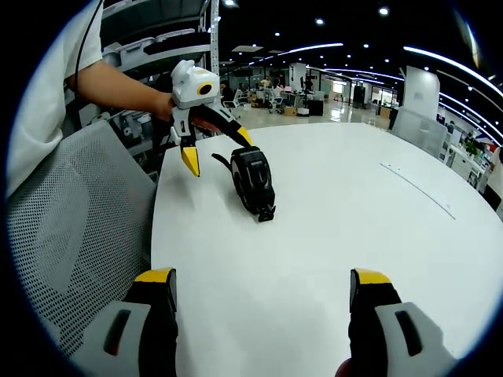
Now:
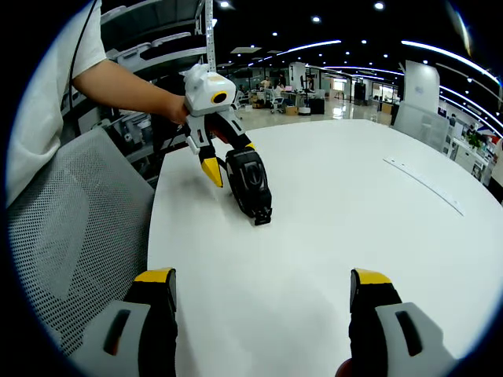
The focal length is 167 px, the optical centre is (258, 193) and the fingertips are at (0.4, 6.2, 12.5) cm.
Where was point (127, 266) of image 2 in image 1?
[128, 262]
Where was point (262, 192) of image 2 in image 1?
[266, 191]
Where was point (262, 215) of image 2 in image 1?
[266, 213]
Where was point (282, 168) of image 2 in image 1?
[284, 168]
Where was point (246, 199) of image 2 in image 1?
[250, 197]
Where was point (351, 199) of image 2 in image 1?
[349, 200]
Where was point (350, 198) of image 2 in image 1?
[348, 199]
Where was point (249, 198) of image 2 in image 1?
[253, 195]
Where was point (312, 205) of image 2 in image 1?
[312, 204]
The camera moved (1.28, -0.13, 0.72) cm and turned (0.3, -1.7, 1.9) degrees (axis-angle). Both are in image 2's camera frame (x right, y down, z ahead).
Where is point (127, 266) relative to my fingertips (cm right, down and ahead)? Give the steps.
In image 1: (128, 262)
Lens distortion: too large to triangulate
Estimated depth ≈ 16.1 cm
Right of the camera ≈ -18.0 cm
Down from the camera ≈ 10.1 cm
From the fingertips = (right, down, depth) − fingertips = (-18.0, 10.1, 16.1) − (0.4, 6.2, 12.5) = (-18.4, 3.9, 3.6) cm
Between the fingers? no
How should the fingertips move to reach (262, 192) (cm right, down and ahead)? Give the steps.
In image 1: (266, 191)
Lens distortion: small
Corrected for the turn = (266, 191) rotated by (-0.3, 1.7, -1.9) degrees = (271, 192)
Shift in x = 271 − 262 = 9 px, too small to triangulate
Estimated depth ≈ 22.0 cm
Right of the camera = (x − centre x) × depth / focal length = (262 − 258) × 22.0 / 167 = 0.5 cm
Down from the camera = (y − centre y) × depth / focal length = (192 − 193) × 22.0 / 167 = -0.1 cm
From the fingertips = (right, down, depth) − fingertips = (0.5, -0.1, 22.0) − (0.4, 6.2, 12.5) = (0.1, -6.3, 9.5) cm
Between the fingers? no
